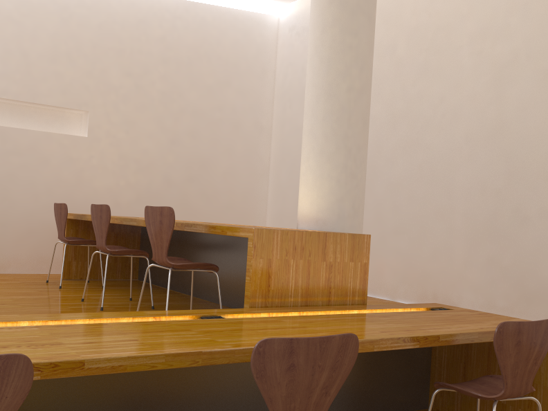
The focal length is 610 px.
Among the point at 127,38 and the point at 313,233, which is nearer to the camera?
the point at 313,233

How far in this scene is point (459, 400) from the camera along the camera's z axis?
3.39 meters

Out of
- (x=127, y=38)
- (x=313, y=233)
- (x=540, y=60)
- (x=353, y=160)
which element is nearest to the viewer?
(x=313, y=233)

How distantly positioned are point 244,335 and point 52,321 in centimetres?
71

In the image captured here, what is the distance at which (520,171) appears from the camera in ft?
15.2

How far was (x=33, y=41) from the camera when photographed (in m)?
5.82

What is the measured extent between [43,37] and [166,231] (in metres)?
3.57

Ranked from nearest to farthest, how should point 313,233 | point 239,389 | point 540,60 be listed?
point 239,389
point 313,233
point 540,60

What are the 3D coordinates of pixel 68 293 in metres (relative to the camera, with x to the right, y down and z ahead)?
(-1.58, 0.67, 4.67)

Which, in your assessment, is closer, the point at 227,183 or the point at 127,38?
the point at 127,38

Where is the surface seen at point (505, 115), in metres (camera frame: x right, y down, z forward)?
(1.77, -0.69, 4.78)

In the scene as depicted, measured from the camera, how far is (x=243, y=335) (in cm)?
218

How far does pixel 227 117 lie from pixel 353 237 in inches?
160

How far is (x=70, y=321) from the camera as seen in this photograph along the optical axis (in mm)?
2268

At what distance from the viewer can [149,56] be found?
6.49 metres

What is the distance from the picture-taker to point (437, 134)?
5.31 m

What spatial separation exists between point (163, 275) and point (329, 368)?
379 cm

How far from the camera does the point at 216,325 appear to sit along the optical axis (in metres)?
2.36

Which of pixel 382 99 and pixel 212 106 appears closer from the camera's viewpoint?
pixel 382 99

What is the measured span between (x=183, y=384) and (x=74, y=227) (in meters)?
3.27

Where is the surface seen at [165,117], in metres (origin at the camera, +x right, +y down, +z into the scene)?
(-1.18, -0.94, 6.60)

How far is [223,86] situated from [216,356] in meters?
5.42

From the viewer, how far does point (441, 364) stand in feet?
11.5
